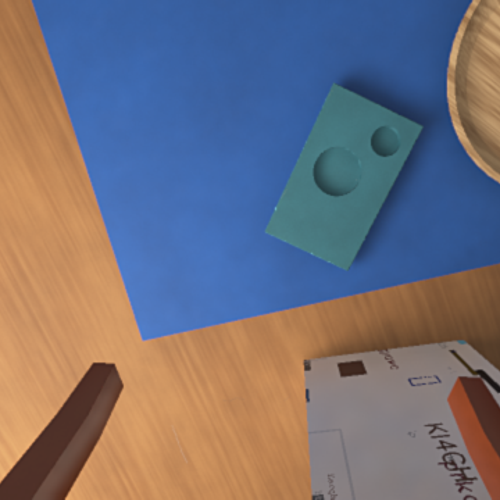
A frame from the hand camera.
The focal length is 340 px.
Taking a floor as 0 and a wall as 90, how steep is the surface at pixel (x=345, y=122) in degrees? 0
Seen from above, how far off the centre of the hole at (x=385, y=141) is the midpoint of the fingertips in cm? 10.9
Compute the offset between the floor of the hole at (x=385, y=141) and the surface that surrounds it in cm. 0.5
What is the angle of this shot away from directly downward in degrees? 12
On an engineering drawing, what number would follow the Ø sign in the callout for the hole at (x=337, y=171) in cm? 3.0
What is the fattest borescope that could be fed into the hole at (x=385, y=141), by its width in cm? 1.8
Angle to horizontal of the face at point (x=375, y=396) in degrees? 90
